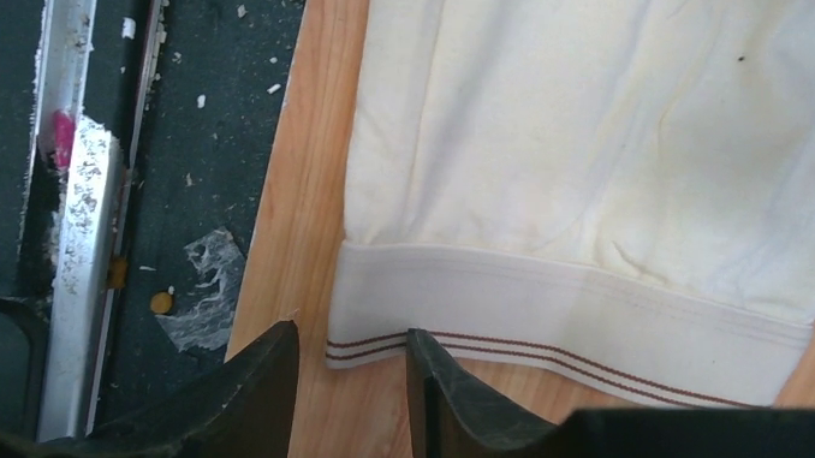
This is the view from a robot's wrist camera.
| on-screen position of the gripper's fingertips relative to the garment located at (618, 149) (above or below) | Below. |
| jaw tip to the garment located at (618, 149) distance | 3.7 inches. |
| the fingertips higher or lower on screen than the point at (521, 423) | Higher. |
